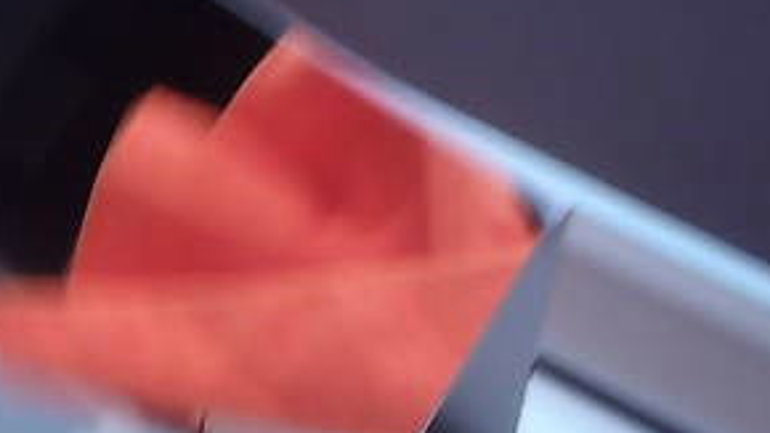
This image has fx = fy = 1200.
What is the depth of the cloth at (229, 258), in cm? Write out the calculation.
True span ~ 10.5 cm
Edge pixels: (104, 164), (431, 409)
Span in the image = sqrt((431 - 104)**2 + (409 - 164)**2) = 409 px
Depth = focal length * true span / span in the image = 1200 * 10.5 / 409 = 30.8 cm
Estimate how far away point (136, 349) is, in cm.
31.9
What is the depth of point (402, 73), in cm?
64.3
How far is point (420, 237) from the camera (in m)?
0.278
